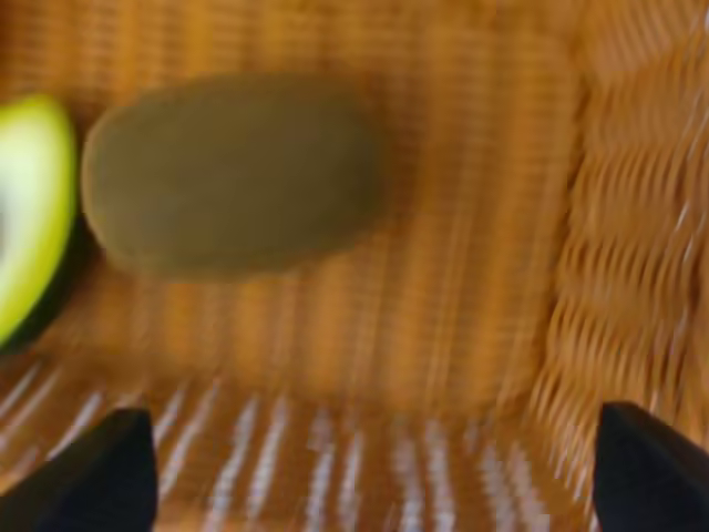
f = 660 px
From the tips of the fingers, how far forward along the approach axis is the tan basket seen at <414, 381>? 4.3 inches
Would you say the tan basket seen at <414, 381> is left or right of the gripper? right
